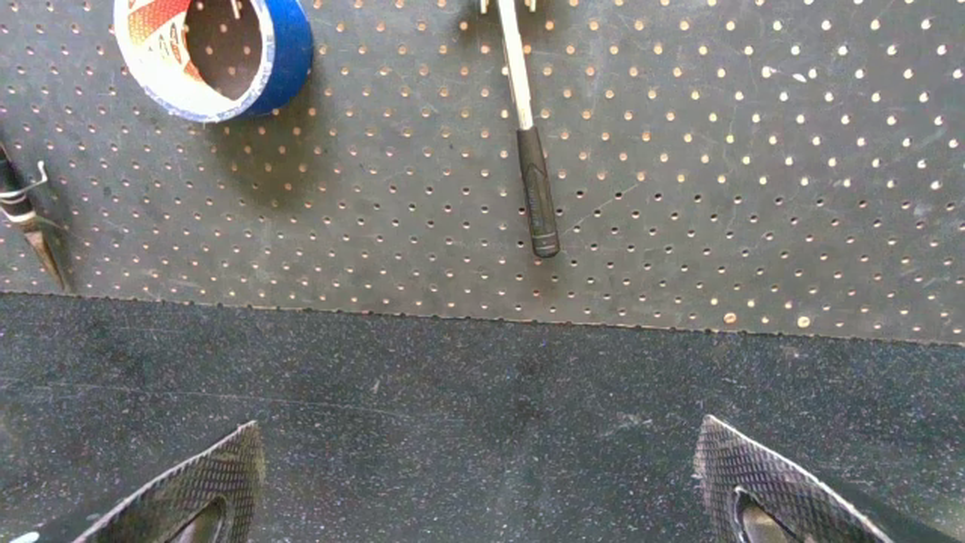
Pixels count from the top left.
Distance from the fingertips to the tape roll: 296 mm.
Lining my fingers up with the pegboard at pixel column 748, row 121 takes a sideways move of 160 mm right.
The lateral correction needed for the hammer is to the right.
